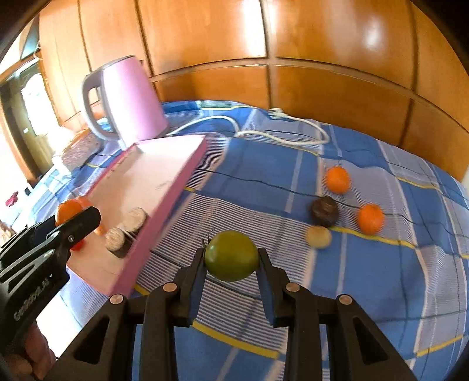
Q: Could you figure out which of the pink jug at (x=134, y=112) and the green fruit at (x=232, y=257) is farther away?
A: The farther one is the pink jug.
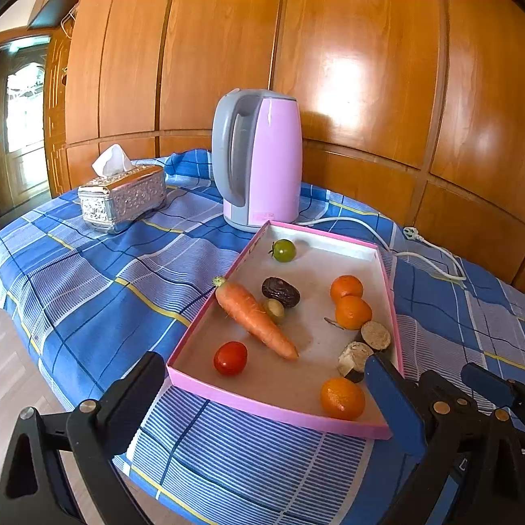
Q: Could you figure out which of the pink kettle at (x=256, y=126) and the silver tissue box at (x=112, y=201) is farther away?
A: The farther one is the silver tissue box.
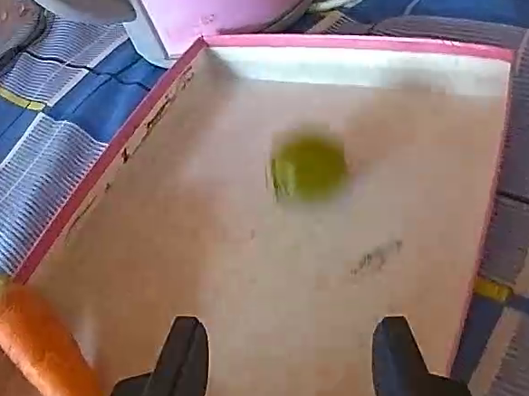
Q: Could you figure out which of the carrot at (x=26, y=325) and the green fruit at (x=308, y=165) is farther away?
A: The farther one is the green fruit.
